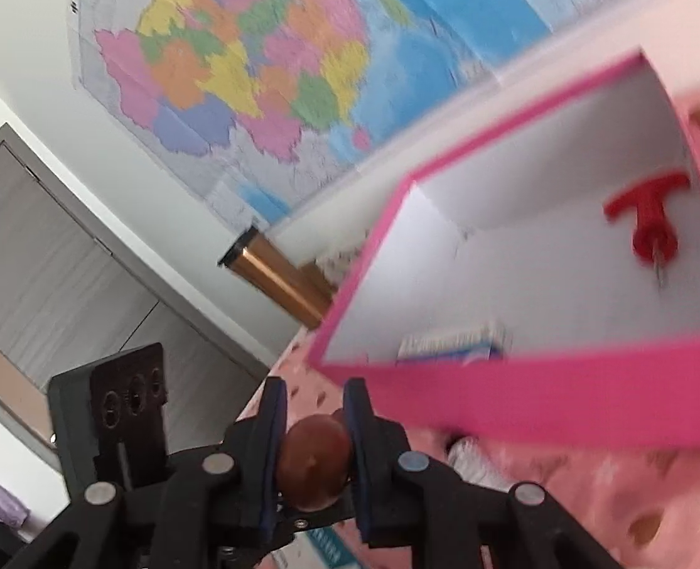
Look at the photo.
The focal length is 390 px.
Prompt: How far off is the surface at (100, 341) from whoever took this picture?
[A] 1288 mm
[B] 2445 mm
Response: A

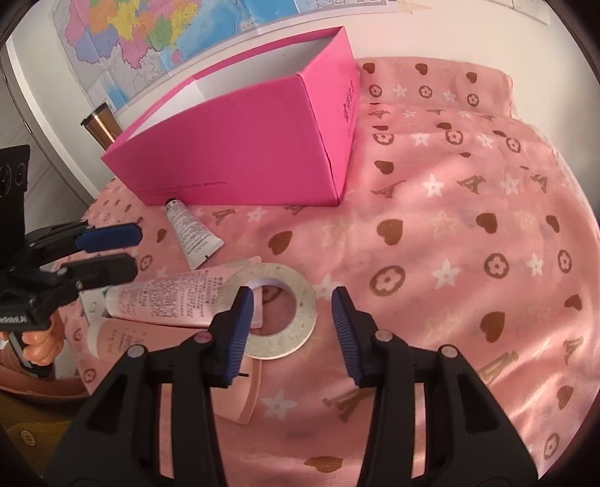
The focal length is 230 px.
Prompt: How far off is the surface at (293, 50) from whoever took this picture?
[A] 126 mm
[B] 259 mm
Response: B

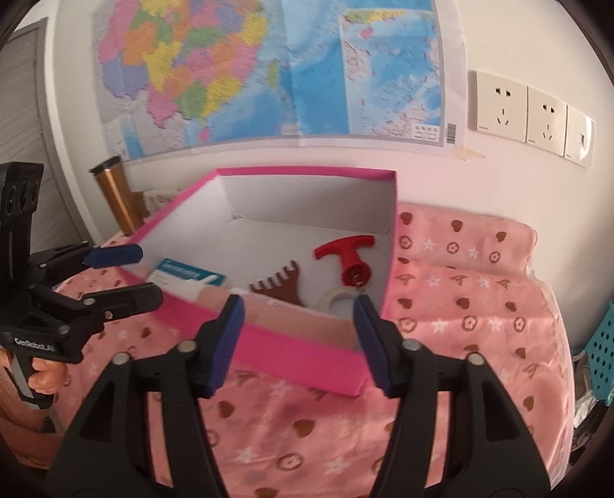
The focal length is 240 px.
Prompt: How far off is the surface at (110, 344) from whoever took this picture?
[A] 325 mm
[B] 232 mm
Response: B

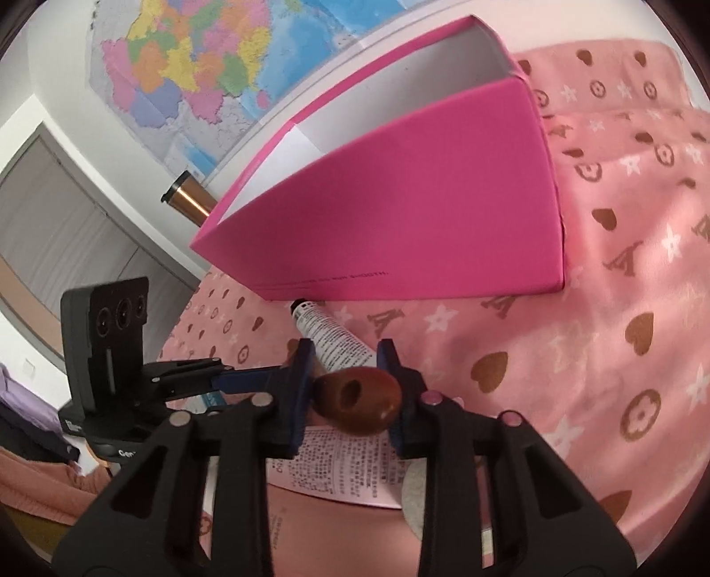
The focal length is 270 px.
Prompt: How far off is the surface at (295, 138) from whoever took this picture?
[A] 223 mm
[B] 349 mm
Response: B

